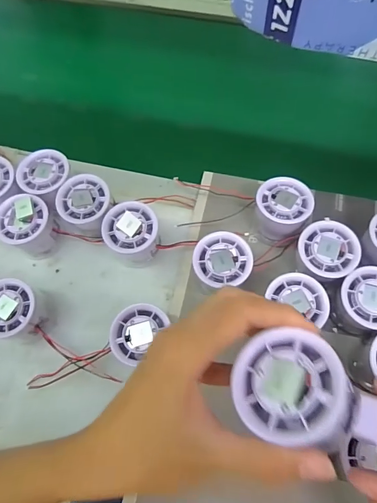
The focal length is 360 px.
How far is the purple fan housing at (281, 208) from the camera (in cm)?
39.5
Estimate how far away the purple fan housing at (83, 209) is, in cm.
40.8
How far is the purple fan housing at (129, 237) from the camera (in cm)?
39.5
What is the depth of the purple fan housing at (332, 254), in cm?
37.0
